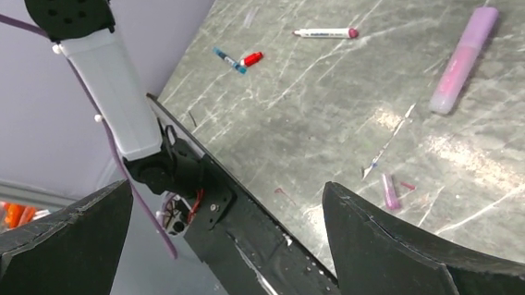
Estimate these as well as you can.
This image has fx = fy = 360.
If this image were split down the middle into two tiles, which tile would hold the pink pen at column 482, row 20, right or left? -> Right.
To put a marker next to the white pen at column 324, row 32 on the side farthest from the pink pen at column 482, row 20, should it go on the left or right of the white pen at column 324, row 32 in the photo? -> Left.
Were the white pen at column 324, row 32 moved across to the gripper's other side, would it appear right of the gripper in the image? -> No.
